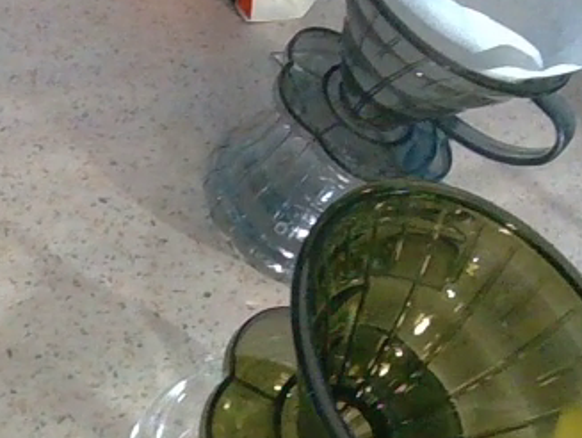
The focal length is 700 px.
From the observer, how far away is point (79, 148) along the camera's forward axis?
37.1cm

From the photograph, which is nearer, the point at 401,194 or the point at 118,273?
the point at 401,194

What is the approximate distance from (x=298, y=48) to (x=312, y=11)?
0.214 meters

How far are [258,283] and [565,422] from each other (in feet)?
0.937

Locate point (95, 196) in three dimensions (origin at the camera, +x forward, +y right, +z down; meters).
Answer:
(0.360, -0.104, -0.012)

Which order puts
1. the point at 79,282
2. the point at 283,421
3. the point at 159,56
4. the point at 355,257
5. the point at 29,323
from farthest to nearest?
the point at 159,56 → the point at 79,282 → the point at 29,323 → the point at 283,421 → the point at 355,257

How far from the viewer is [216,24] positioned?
477mm

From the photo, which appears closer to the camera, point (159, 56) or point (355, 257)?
point (355, 257)

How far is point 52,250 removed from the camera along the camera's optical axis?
0.332 metres

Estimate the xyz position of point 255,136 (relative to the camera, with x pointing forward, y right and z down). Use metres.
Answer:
(0.355, -0.019, -0.043)

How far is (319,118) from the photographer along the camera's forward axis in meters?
0.316

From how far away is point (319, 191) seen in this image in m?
0.329

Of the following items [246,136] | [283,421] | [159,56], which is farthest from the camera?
[159,56]

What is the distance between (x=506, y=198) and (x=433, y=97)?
0.252 m

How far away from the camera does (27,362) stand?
0.982ft

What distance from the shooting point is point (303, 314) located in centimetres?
16.6

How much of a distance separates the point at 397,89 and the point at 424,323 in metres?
0.101

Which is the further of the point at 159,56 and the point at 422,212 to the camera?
the point at 159,56

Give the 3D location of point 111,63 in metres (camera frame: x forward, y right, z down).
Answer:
(0.414, -0.111, -0.096)

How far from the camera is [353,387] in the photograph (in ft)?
0.781

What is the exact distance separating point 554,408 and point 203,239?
0.689 feet

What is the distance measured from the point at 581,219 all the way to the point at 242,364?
0.377 meters

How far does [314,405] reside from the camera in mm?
156
